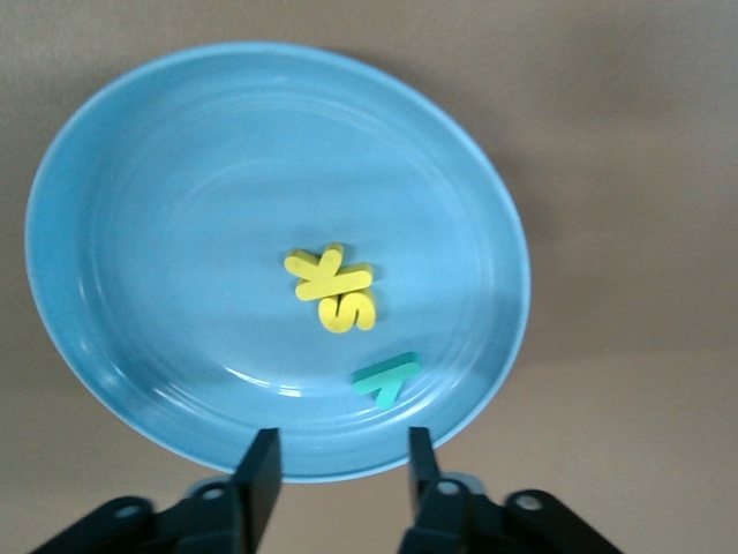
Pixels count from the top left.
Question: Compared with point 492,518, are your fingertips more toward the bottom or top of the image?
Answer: top

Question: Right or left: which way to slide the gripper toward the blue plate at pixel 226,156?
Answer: left

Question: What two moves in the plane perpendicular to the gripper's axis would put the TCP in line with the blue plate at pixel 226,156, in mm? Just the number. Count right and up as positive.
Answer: -45, 109

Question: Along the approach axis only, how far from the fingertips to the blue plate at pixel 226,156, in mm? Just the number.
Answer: 14

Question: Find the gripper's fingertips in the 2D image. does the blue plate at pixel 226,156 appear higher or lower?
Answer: higher

